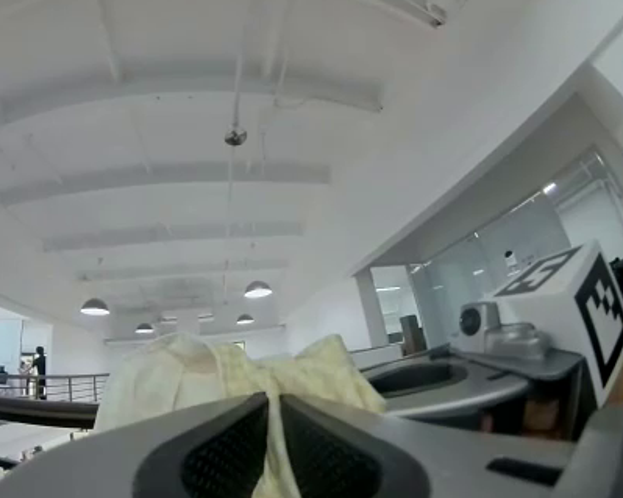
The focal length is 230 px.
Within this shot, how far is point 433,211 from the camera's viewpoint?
2.393 m

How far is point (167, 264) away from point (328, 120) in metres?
4.483

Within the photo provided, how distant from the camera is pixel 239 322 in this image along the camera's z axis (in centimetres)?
633.0

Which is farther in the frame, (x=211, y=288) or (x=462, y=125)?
(x=211, y=288)

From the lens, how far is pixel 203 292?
5.997 m

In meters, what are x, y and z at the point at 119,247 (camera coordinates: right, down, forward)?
(-3.777, -0.134, 3.778)

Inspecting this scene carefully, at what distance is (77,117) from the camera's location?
173.5cm

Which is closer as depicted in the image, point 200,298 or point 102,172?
point 102,172

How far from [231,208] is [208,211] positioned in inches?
17.03

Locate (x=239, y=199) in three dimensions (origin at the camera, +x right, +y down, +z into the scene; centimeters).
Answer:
(-121.3, -88.4, 393.3)

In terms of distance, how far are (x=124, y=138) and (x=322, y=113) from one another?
2470 millimetres

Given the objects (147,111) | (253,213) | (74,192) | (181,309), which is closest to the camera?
(147,111)

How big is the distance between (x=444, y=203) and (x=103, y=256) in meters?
5.860

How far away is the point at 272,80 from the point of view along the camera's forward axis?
7.393 ft

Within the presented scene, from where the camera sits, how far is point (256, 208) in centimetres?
428.8

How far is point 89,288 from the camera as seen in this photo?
419.9cm

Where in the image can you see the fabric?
(227, 369)

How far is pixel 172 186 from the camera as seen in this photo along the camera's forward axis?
3205mm
